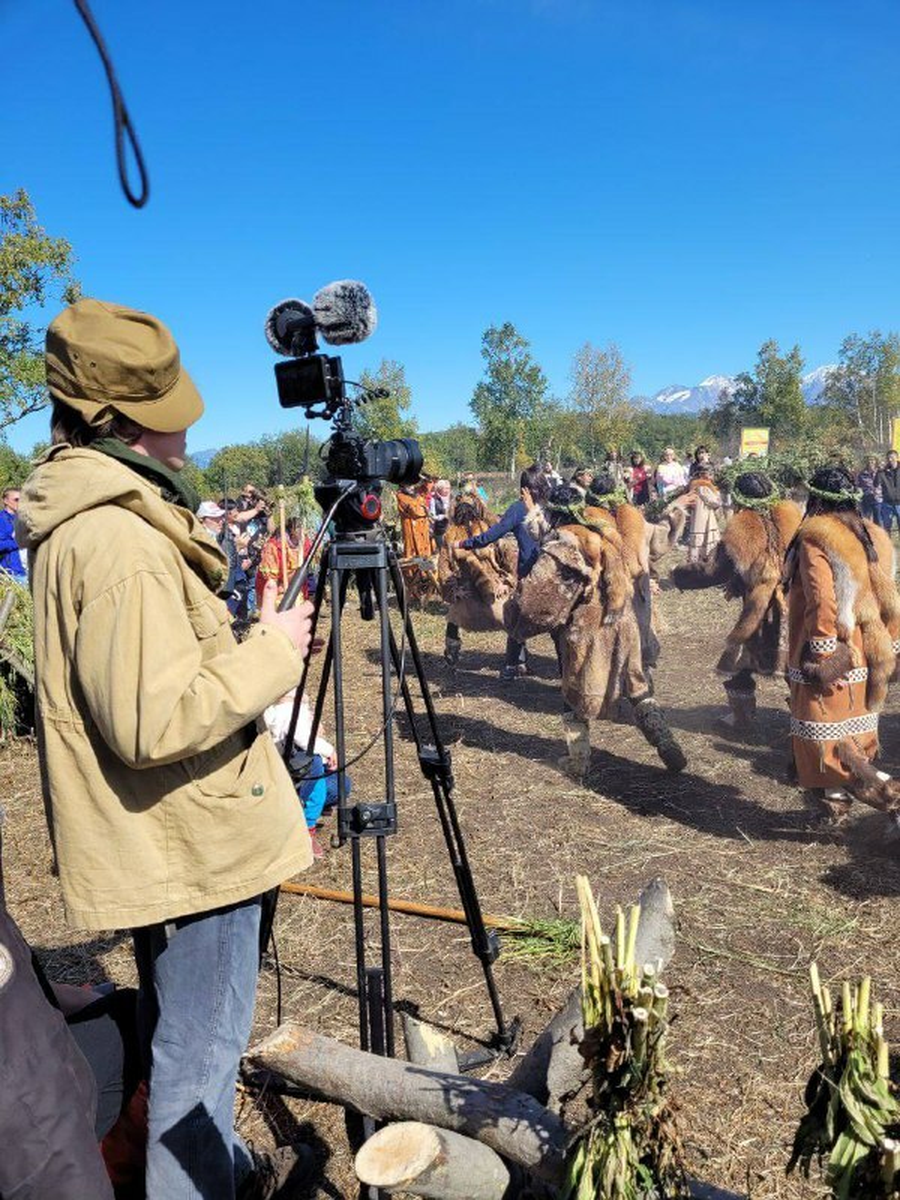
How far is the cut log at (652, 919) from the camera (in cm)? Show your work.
Opposite edges: (659, 878), (654, 967)
Actual size ≈ 28.9 cm
Size in pixels = √((659 − 654)² + (967 − 878)²) = 89 px
Focal length ≈ 850 px
Distance = focal length × actual size ÷ size in pixels = 850 × 28.9 ÷ 89 = 276.0 cm
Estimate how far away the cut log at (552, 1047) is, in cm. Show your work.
Opposite edges: (580, 990), (510, 1086)
Actual size ≈ 32.3 cm
Size in pixels = √((580 − 510)² + (1086 − 990)²) = 119 px
Distance = focal length × actual size ÷ size in pixels = 850 × 32.3 ÷ 119 = 230.7 cm
